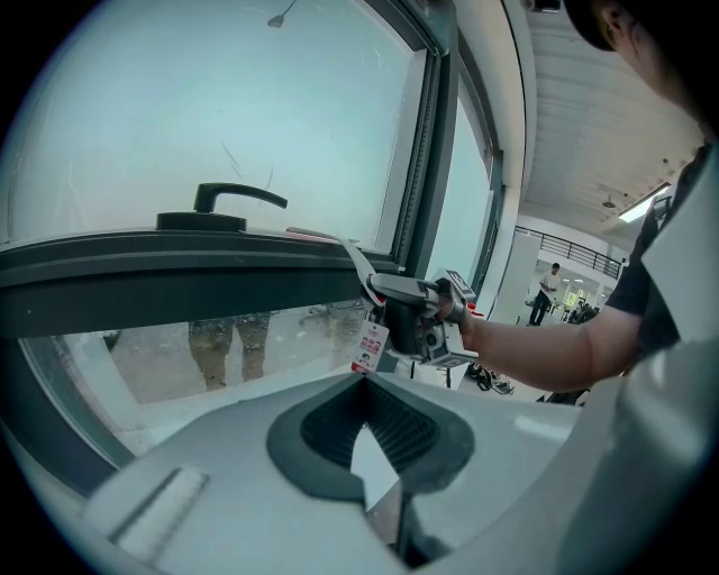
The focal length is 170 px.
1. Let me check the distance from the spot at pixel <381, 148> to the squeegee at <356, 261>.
Approx. 31.9 centimeters
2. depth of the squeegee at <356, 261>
Approx. 24.2 centimeters
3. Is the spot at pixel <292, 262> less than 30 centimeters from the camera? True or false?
True
